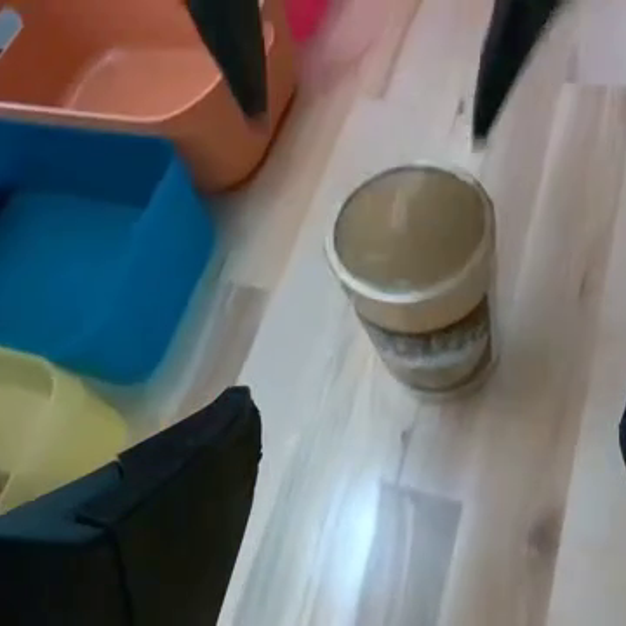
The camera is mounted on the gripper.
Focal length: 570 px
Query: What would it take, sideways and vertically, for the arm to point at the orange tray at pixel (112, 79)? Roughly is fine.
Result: 9in to the left / 3in up
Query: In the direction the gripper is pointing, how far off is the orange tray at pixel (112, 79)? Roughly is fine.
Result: roughly 14in
